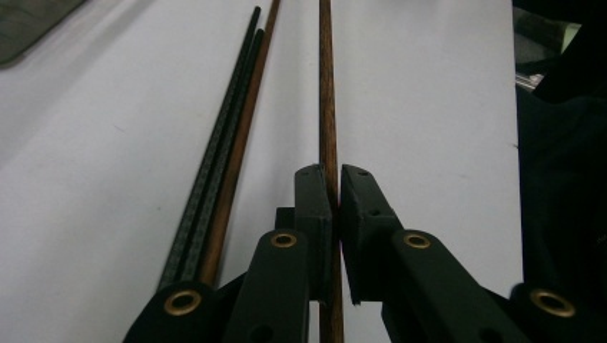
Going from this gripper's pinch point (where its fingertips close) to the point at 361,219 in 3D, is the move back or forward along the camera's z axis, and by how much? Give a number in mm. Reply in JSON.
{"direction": "back", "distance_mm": 37}

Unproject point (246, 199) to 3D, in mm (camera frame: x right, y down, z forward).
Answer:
(-26, 13, 144)

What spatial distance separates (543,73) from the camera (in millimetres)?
1057

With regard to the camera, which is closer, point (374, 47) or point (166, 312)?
point (166, 312)

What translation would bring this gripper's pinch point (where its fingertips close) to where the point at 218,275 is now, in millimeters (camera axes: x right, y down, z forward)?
(-44, 35, 13)

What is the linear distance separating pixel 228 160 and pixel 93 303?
77 mm

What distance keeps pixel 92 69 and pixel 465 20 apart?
0.26 metres

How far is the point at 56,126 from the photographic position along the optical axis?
145 mm

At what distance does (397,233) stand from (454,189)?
110mm

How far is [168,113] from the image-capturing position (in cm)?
15.8

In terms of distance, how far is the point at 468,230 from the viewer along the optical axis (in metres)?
0.15

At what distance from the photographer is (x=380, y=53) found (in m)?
0.20

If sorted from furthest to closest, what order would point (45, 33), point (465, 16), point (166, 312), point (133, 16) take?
1. point (465, 16)
2. point (133, 16)
3. point (45, 33)
4. point (166, 312)

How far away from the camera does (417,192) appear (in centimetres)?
16.0

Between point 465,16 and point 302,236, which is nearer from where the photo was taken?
point 302,236

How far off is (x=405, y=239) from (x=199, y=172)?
104 mm

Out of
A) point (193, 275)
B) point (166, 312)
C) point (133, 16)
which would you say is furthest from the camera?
point (133, 16)

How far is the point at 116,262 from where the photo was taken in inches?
4.85

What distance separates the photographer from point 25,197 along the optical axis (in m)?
0.13

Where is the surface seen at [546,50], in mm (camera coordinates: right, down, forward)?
(876, -436, 1112)

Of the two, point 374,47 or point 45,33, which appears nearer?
point 45,33

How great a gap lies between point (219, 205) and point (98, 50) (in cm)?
11.5

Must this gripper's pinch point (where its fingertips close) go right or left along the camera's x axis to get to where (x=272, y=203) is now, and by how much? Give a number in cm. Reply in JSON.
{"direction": "left", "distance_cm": 2.4}

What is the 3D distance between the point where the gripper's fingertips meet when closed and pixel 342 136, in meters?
0.06

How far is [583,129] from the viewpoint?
0.25 metres

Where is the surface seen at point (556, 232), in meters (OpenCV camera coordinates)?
(0.184, 0.044, 0.224)

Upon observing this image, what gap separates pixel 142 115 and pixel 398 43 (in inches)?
6.61
